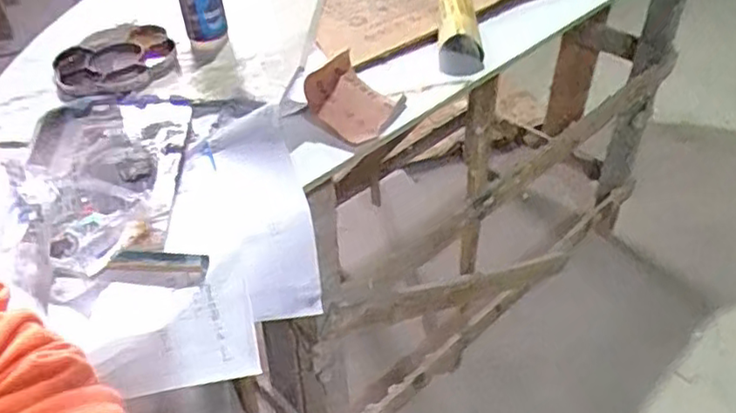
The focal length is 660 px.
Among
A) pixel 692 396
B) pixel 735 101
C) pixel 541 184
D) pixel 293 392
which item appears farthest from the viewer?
pixel 735 101

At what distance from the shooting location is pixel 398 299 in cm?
101.4

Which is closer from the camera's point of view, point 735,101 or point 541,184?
point 541,184

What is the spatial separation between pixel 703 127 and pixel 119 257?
74.51 inches

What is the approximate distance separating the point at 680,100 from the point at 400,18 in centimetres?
131.2

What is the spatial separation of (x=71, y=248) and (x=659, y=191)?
1546 millimetres

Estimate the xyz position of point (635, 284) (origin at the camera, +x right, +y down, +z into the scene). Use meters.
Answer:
(0.665, 0.194, 1.644)

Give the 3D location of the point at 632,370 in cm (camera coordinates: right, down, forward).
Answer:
(60.4, 37.5, 150.6)

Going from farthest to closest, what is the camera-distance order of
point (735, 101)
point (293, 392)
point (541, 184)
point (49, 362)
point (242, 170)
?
1. point (735, 101)
2. point (541, 184)
3. point (293, 392)
4. point (242, 170)
5. point (49, 362)

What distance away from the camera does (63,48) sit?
33.53 inches

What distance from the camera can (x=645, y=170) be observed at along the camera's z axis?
175.5 cm

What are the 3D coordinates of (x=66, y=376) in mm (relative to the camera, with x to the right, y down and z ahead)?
(-103, 58, 226)

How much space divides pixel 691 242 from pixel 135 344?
1.532 metres

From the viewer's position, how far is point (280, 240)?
645mm

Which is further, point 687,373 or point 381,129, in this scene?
point 687,373

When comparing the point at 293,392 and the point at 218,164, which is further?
the point at 293,392

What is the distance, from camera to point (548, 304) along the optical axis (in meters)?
1.525

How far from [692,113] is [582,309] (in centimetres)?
80.3

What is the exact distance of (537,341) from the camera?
1.440 m

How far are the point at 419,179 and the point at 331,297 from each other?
1140mm

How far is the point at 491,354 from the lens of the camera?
1370mm

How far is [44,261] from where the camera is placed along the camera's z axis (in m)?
0.575

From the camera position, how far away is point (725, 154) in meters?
1.912
